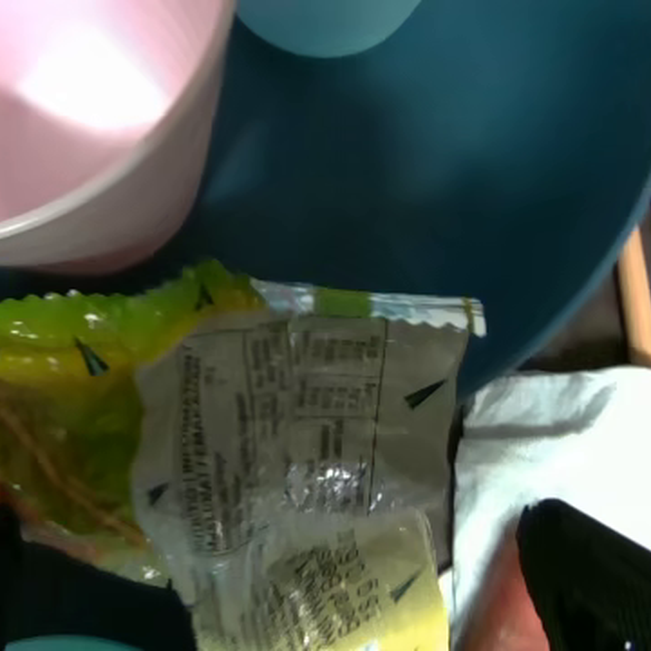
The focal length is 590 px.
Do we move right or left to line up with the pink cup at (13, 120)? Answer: From what I can see, left.
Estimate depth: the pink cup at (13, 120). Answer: The depth is 15.1 centimeters.
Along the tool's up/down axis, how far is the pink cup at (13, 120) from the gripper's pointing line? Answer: Offset is 5.4 centimeters up.
